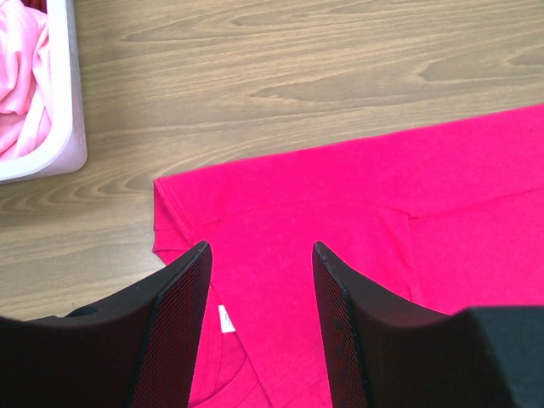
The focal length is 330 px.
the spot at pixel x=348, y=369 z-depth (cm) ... 8
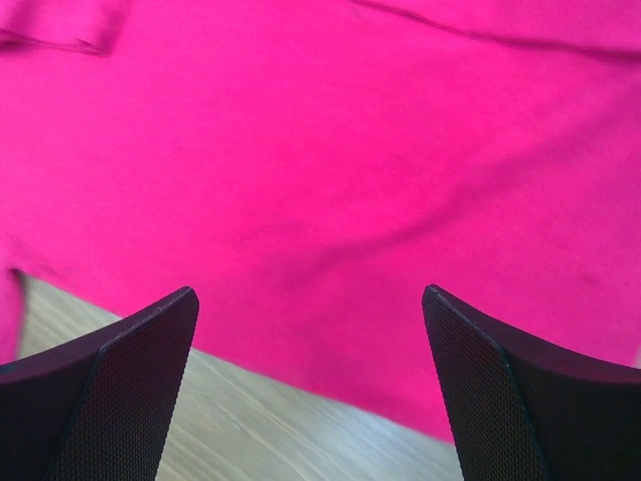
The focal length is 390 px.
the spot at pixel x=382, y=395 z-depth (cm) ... 26
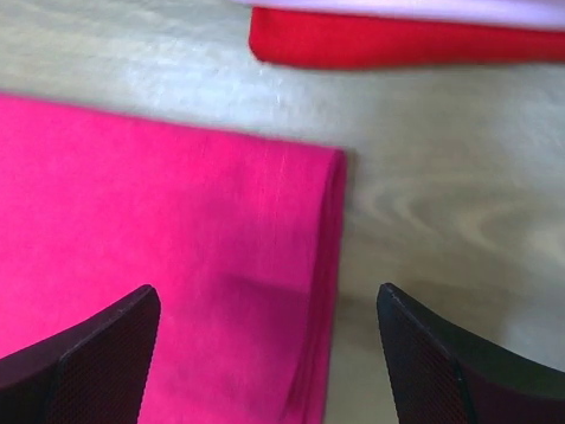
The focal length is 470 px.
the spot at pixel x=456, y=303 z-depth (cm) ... 15
